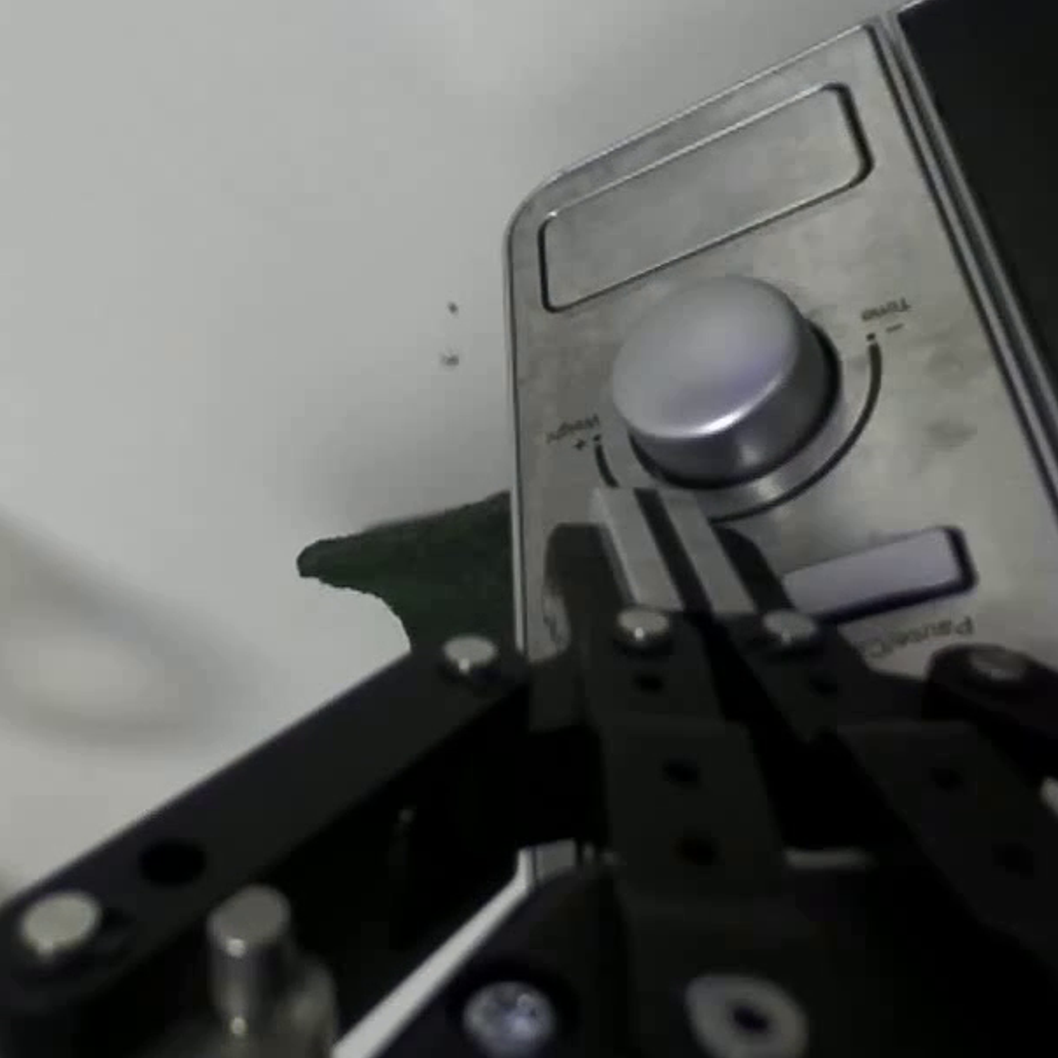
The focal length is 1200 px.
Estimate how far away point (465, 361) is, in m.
0.312
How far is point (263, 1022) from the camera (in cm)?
8.7
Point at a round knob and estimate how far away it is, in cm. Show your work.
Location: (719, 382)
Endpoints: (629, 432), (813, 330)
Apparent size = √((813 − 629)² + (432 − 330)²) = 210 px
Actual size ≈ 3.0 cm
Distance = focal length × actual size / apparent size = 1200 × 3.0 / 210 = 17.1 cm
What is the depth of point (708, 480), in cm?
17.8
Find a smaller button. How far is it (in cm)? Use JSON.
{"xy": [906, 570], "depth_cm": 15.5}
